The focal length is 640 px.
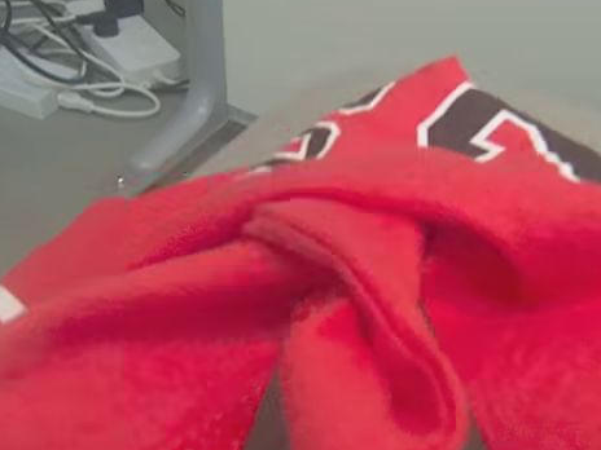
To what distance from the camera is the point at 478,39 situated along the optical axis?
624 mm

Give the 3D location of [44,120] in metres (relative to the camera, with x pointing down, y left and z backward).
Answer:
(-0.149, 0.364, -0.962)

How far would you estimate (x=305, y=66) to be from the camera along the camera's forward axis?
2.450 ft

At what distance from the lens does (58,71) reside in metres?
1.003

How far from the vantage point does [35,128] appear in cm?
94.8

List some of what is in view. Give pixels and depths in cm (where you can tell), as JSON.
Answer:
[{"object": "power strip", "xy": [11, 83], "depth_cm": 97.9}, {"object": "garment", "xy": [516, 314]}]

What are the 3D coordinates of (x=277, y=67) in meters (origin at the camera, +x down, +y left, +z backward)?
(-0.186, 0.026, -0.770)

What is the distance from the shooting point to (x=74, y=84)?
99.1 centimetres

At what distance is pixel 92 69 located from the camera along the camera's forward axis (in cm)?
102.3

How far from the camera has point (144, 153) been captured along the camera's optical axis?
2.498 feet

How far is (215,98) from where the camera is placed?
0.821m
